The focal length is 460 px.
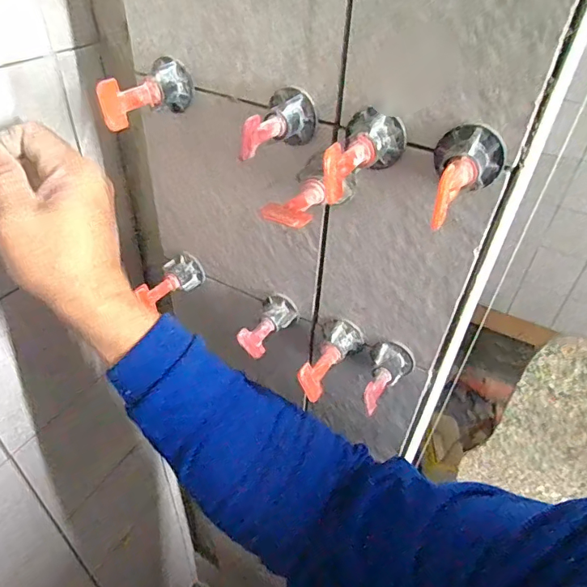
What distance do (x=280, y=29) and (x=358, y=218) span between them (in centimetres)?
10.9

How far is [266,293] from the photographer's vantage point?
360 millimetres

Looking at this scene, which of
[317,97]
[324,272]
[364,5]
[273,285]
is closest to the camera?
[364,5]

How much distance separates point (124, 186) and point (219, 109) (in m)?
0.168

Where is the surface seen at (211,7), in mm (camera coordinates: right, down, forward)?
(-44, -155, 253)

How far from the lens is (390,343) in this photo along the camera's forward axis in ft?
1.058

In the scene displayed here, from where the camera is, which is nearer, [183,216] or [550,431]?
[183,216]

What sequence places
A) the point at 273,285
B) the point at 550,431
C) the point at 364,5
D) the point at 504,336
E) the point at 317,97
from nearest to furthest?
the point at 364,5, the point at 317,97, the point at 273,285, the point at 550,431, the point at 504,336

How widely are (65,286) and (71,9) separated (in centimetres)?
19.6

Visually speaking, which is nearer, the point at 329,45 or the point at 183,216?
the point at 329,45

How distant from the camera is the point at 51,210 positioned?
0.897 ft

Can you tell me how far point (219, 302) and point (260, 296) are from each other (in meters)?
0.053

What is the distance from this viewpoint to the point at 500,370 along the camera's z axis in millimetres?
1944

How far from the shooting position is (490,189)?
9.06 inches

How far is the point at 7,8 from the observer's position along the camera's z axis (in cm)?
28.6

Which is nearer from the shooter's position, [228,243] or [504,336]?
[228,243]

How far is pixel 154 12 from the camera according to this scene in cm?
27.4

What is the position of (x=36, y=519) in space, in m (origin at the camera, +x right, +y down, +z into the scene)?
(-0.263, 0.231, 0.473)

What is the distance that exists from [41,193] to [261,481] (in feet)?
0.764

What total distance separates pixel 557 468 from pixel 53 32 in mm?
1439

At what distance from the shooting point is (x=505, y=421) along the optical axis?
1.220 meters

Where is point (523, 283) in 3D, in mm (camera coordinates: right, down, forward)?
(877, -37, 1766)

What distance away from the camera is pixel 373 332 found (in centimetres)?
32.6
